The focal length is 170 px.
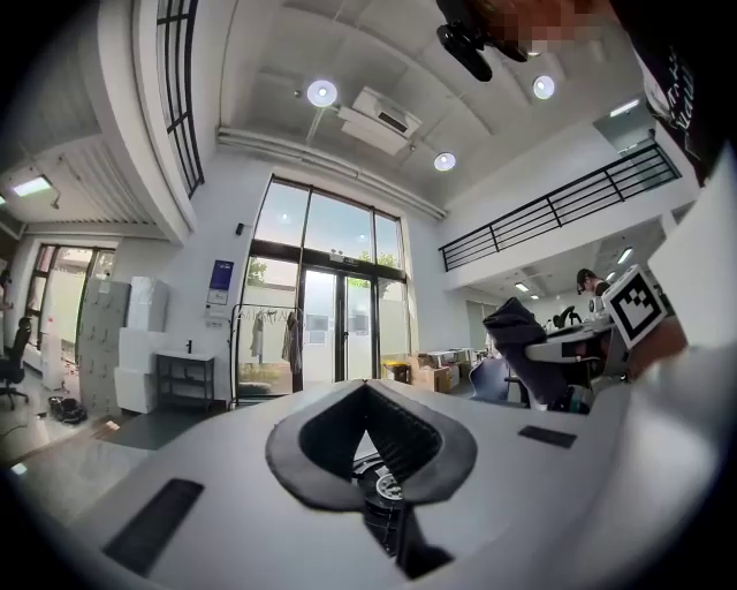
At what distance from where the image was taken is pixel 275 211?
2.95m

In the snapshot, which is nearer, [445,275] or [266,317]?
[266,317]

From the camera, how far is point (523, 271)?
11.368ft

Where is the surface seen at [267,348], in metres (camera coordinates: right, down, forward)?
(-1.476, 0.800, 2.424)

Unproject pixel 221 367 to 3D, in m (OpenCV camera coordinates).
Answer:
(-1.911, 0.949, 1.865)

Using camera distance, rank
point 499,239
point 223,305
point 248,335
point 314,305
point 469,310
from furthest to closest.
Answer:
point 469,310 → point 499,239 → point 314,305 → point 248,335 → point 223,305

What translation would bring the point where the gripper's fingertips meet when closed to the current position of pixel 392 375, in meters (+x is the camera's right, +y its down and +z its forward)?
(0.543, 1.485, 3.104)

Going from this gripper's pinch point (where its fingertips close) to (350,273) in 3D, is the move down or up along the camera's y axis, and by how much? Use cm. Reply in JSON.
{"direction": "up", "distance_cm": 51.5}

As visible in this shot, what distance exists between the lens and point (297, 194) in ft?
10.68

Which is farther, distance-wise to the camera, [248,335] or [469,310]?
[469,310]

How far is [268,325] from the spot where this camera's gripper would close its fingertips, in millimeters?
2826

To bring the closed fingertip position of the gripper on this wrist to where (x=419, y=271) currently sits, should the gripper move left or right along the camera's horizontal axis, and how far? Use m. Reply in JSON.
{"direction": "right", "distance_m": 1.373}

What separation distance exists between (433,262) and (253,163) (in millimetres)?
4835

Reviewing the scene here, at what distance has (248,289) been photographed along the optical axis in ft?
8.19

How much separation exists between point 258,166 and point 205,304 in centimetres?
279.6

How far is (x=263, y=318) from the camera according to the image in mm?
2258

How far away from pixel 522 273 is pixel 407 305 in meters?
3.27

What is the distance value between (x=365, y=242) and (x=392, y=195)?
155.5 centimetres

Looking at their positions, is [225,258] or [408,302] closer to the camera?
[225,258]

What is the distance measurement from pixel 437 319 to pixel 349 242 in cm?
278.9

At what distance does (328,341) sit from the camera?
300.3 cm

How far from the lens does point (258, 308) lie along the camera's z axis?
2.40 metres

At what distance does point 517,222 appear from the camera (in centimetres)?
304.0

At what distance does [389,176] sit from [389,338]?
13.907 feet

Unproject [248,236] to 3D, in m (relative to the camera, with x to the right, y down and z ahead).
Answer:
(-1.839, -0.952, 2.397)

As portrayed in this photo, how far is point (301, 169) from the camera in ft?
10.17

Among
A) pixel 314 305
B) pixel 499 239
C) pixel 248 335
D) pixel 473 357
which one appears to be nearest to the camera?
pixel 248 335
